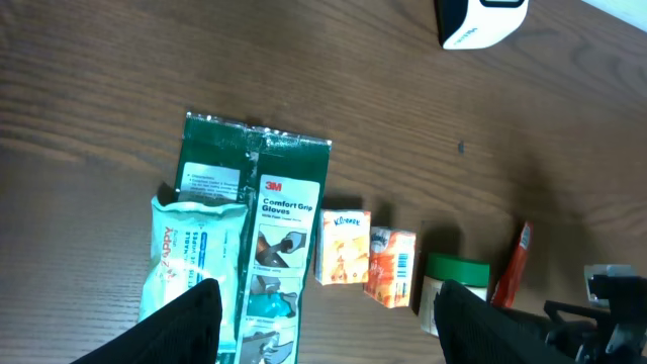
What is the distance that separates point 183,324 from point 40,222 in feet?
0.898

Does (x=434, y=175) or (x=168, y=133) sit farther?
(x=434, y=175)

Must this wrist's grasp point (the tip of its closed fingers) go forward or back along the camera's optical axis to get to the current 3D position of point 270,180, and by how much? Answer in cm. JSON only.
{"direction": "forward", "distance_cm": 22.2}

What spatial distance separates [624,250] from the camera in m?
0.534

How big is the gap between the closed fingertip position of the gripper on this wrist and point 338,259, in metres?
0.232

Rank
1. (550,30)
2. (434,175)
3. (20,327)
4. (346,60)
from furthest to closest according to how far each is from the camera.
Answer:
(550,30) > (434,175) > (346,60) > (20,327)

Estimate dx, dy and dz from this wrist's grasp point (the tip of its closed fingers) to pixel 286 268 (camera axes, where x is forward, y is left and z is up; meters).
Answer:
(0.221, 0.038, -0.049)

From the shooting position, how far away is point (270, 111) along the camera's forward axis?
0.333 meters

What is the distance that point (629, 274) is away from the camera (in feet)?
1.024

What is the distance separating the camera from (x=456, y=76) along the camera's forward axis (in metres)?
0.419

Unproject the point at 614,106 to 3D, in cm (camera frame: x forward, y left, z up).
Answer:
(53.4, -47.2, 12.5)

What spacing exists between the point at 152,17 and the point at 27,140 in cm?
14.6

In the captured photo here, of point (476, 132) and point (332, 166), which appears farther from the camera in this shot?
point (476, 132)

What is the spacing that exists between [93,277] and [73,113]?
0.458 ft

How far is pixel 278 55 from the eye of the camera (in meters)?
0.337

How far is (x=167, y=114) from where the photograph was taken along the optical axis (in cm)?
29.9

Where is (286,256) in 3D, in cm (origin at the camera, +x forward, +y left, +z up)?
(31.7, 3.9, -7.1)

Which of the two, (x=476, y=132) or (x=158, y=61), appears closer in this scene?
(x=158, y=61)

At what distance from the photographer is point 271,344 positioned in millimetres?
310

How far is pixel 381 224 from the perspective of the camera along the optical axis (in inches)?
14.76

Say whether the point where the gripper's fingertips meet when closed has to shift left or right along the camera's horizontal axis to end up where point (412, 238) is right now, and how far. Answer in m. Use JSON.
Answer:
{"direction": "right", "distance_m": 0.087}

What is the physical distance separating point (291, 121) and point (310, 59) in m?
0.072

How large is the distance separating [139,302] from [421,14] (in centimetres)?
43.6

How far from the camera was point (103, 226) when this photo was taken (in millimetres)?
279

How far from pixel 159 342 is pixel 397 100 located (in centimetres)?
36.5

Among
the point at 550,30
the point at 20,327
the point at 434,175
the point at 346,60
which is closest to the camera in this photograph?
the point at 20,327

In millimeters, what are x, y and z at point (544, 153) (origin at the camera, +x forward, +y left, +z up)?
(474, -316, 43)
